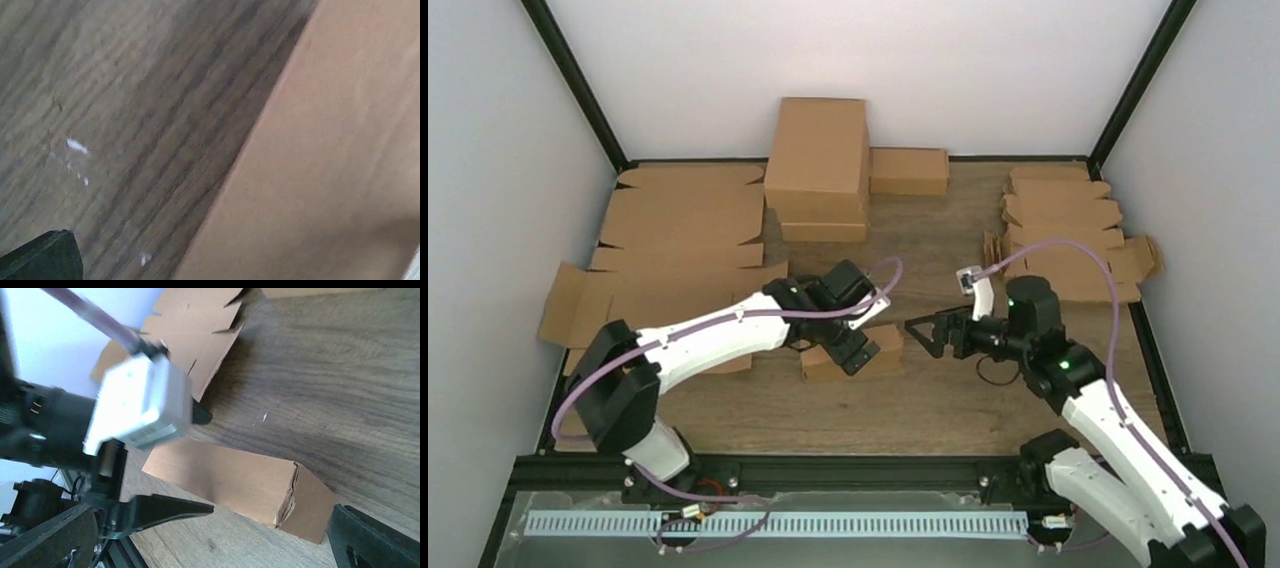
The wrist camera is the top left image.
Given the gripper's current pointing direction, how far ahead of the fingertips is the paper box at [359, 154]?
about 1.6 cm
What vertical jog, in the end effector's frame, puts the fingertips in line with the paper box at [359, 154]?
1.8 cm up
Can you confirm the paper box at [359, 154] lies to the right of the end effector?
yes
